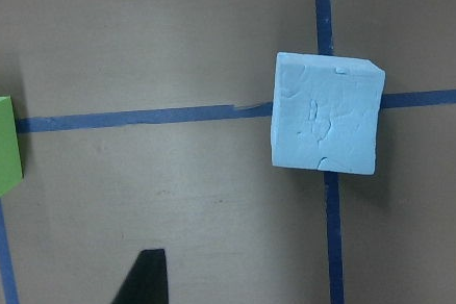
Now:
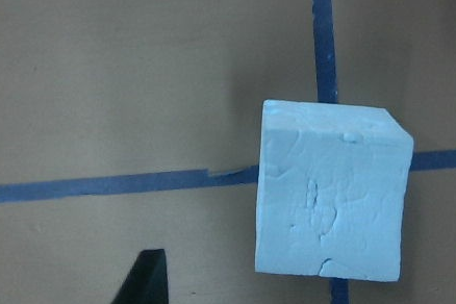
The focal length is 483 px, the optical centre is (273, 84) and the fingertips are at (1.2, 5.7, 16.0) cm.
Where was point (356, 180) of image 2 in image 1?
[345, 101]
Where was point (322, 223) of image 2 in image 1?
[320, 131]
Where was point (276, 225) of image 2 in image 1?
[288, 132]
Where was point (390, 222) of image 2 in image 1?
[368, 131]
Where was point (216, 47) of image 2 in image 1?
[241, 12]
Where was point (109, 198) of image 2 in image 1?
[159, 126]
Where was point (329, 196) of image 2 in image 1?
[325, 111]
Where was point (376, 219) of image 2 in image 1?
[358, 128]
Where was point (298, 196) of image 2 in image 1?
[303, 111]
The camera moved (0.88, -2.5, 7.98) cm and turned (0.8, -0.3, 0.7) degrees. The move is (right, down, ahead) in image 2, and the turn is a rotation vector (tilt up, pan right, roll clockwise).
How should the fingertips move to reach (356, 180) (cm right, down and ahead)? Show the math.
Same point in image 1: (345, 101)
Lens distortion: small
Without the rotation = (345, 101) rotated by (-0.8, 0.3, -0.7) degrees = (348, 107)
Disparity in y = 107 − 180 = -73 px
Pixels from centre = 107 − 84 = 23 px
Depth = (focal length × move down − pixels from centre × move ahead) / disparity = (483 × (-2.5) − 23 × 7.98) / (-73) = (-1207.5 − 183.54) / (-73) = -1391.04 / (-73) = 19.1 cm
Right of the camera = (x − centre x) × depth / focal length = (356 − 273) × 19.1 / 483 = 3.3 cm
Down from the camera = (y − centre y) × depth / focal length = (180 − 84) × 19.1 / 483 = 3.8 cm
Offset = (right, down, depth) − fingertips = (3.3, 3.8, 19.1) − (1.2, 5.7, 16.0) = (2.1, -1.9, 3.1) cm
Between the fingers? no
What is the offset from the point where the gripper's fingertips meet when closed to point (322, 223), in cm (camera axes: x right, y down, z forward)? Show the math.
Same point in image 1: (320, 131)
Lens distortion: small
Without the rotation = (320, 131) rotated by (-0.8, 0.3, -0.7) degrees = (323, 137)
Disparity in y = 137 − 223 = -86 px
Pixels from centre = 137 − 84 = 53 px
Depth = (focal length × move down − pixels from centre × move ahead) / disparity = (483 × (-2.5) − 53 × 7.98) / (-86) = (-1207.5 − 422.94) / (-86) = -1630.44 / (-86) = 19.0 cm
Right of the camera = (x − centre x) × depth / focal length = (322 − 273) × 19.0 / 483 = 1.9 cm
Down from the camera = (y − centre y) × depth / focal length = (223 − 84) × 19.0 / 483 = 5.5 cm
Offset = (right, down, depth) − fingertips = (1.9, 5.5, 19.0) − (1.2, 5.7, 16.0) = (0.7, -0.2, 3.0) cm
Between the fingers? no
